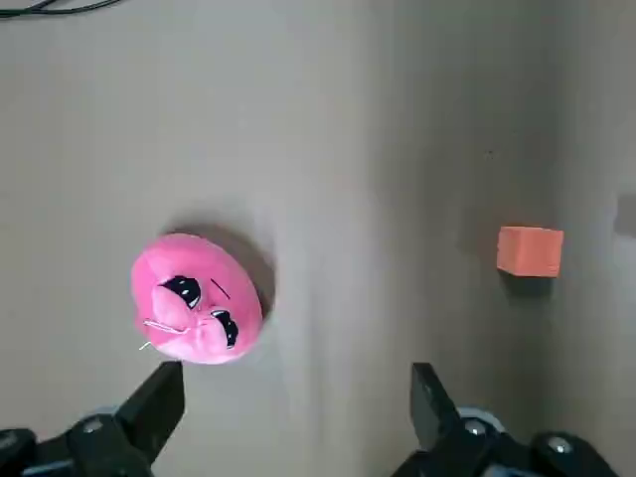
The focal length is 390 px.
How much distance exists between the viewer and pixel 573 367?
0.607 m

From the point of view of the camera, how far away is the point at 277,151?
0.558 metres

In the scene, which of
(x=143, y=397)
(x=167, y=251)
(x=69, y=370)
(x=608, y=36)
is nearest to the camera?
(x=143, y=397)

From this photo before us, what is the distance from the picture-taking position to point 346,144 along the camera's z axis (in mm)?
556

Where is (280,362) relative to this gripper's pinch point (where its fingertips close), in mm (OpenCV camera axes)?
(-54, 137, 455)

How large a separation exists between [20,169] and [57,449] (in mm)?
630

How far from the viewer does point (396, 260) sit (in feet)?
1.910

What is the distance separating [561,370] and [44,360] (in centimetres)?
83.2

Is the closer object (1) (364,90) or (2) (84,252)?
(1) (364,90)

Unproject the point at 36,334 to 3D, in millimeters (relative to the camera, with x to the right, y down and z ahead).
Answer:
(-454, 145, 612)

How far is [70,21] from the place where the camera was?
0.535m

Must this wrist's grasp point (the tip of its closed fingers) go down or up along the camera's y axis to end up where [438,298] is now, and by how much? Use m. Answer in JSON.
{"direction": "down", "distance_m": 0.033}

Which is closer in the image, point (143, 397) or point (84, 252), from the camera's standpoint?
point (143, 397)

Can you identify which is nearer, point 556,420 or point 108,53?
point 108,53

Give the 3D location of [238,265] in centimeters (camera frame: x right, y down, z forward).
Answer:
(-11.2, 3.0, 53.4)

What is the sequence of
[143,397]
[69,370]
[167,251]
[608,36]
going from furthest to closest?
[69,370]
[608,36]
[167,251]
[143,397]

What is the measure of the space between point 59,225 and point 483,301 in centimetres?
66.0

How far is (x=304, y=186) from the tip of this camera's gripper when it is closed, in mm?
432

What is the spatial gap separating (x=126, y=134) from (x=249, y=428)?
19.59 inches

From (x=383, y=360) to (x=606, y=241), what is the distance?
382 millimetres

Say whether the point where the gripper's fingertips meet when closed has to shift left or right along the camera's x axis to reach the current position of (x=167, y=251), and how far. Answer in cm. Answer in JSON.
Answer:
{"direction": "left", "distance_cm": 18.4}

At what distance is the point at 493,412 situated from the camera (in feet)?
2.031

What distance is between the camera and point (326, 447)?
0.635m

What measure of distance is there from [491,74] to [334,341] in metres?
0.453

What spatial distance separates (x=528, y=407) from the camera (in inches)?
24.35

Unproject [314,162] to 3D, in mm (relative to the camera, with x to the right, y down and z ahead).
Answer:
(-8, -118, 560)

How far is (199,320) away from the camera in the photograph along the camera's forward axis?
0.438m
